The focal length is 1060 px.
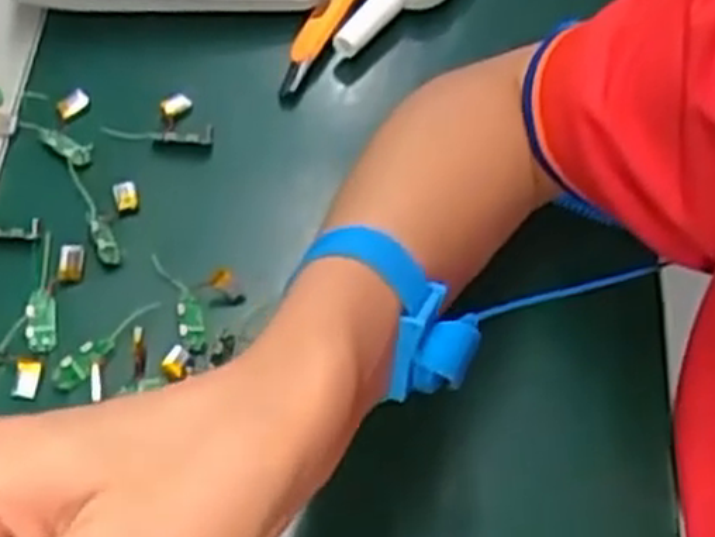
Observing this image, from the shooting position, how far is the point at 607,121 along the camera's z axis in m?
0.367

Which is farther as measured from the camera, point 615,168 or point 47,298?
point 47,298

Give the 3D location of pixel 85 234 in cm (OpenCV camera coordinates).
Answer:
(-12.0, -1.5, 46.0)

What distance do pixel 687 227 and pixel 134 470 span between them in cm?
21.8

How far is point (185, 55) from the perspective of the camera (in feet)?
1.707

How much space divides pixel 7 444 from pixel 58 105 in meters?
0.304

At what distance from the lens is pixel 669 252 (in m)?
0.381

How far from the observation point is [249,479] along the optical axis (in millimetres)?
234

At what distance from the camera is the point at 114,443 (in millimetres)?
230

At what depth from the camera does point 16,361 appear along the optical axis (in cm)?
42.9

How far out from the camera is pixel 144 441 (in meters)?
0.233

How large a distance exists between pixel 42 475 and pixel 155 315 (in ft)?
0.722

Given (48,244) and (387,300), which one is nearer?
(387,300)

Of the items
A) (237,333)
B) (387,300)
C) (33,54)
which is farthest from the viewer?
(33,54)

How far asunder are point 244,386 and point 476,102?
0.616 ft

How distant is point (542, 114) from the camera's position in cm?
38.8

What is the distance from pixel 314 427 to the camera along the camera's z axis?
0.822 ft

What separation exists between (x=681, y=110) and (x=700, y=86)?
0.036 feet

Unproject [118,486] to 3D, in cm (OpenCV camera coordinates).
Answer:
(-5.1, 4.6, 22.2)

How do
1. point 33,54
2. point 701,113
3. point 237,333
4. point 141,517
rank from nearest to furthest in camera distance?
point 141,517
point 701,113
point 237,333
point 33,54

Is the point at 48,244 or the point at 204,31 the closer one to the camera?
the point at 48,244

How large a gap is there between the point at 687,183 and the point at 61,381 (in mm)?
250

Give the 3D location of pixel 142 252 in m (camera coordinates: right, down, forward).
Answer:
(-0.095, -0.007, 0.463)
